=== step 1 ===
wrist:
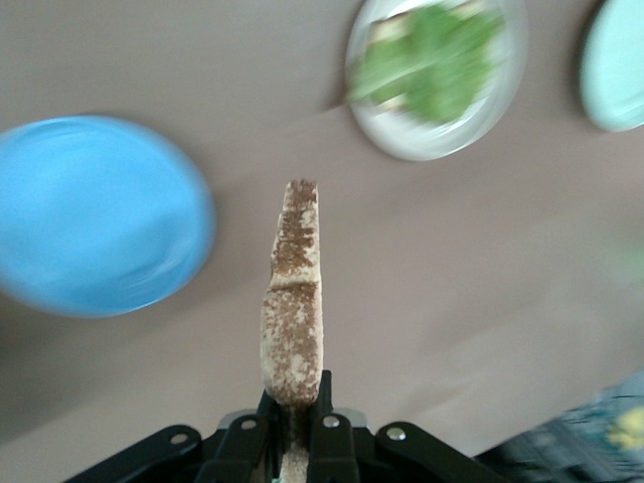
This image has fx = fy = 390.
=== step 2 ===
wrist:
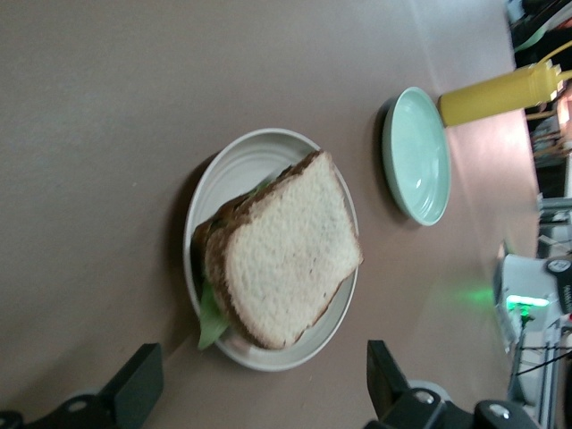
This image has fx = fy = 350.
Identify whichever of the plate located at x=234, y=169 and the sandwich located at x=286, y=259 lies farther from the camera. Between the sandwich located at x=286, y=259 and the plate located at x=234, y=169, the one that lies farther from the camera is the plate.
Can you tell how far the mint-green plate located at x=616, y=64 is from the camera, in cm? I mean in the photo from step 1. The depth of the mint-green plate located at x=616, y=64 is 51cm.
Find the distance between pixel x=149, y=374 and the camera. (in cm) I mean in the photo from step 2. The depth of pixel x=149, y=374 is 14cm.
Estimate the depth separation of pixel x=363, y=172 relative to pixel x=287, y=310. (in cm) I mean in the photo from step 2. The additional distance from the camera to pixel x=363, y=172, beyond pixel x=287, y=310, is 20cm.
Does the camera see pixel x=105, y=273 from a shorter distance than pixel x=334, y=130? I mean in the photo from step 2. yes
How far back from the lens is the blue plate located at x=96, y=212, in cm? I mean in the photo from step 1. Relative to the camera, the blue plate located at x=96, y=212 sits at a depth of 38cm.
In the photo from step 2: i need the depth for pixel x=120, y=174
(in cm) The distance between the lens and pixel x=120, y=174 is 23cm.
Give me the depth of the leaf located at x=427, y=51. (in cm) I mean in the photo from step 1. The estimated depth of the leaf located at x=427, y=51 from the camera is 41cm.
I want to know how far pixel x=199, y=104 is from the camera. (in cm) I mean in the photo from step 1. Pixel x=199, y=104 has a depth from the camera of 38cm.
